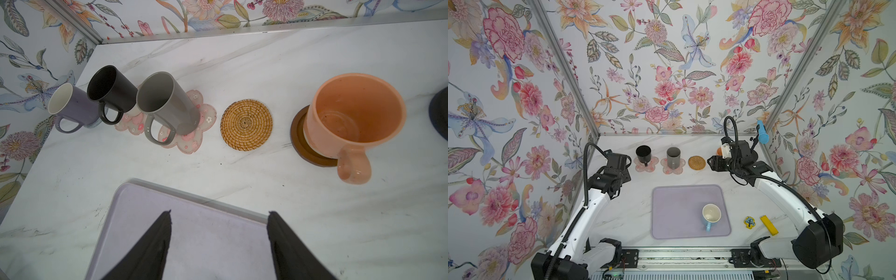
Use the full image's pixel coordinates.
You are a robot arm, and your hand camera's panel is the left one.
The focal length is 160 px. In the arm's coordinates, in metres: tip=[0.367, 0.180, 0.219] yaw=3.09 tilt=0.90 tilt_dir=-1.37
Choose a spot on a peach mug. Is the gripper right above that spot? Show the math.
Peach mug: at (351, 116)
Where the gripper would land: (253, 211)
Error right in the picture ≈ 0.167 m
Error up in the picture ≈ 0.135 m
Picture right, in the arm's axes = (cos(yaw), sin(yaw)) = (cos(3.09), sin(3.09)) = (-0.999, 0.052)
Picture up, in the arm's axes = (-sin(yaw), cos(yaw)) = (-0.052, -0.999)
Move = error right · picture right + error up · picture up = 0.167 · (-0.999, 0.052) + 0.135 · (-0.052, -0.999) = (-0.174, -0.126) m
Goal = tip + move = (0.367, 0.180) + (-0.174, -0.126) = (0.193, 0.054) m
Distance to move = √((-0.174)² + (-0.126)²) = 0.215 m
Lined up (within 0.02 m)? 0.215 ≥ 0.02, so no
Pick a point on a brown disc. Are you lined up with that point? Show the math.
Brown disc: at (297, 131)
Where the gripper would land: (253, 211)
Error right in the picture ≈ 0.089 m
Error up in the picture ≈ 0.128 m
Picture right, in the arm's axes = (cos(yaw), sin(yaw)) = (cos(3.09), sin(3.09)) = (-0.999, 0.052)
Picture up, in the arm's axes = (-sin(yaw), cos(yaw)) = (-0.052, -0.999)
Move = error right · picture right + error up · picture up = 0.089 · (-0.999, 0.052) + 0.128 · (-0.052, -0.999) = (-0.096, -0.123) m
Goal = tip + move = (0.367, 0.180) + (-0.096, -0.123) = (0.271, 0.057) m
Distance to move = √((-0.096)² + (-0.123)²) = 0.156 m
Lined up (within 0.02 m)? 0.156 ≥ 0.02, so no
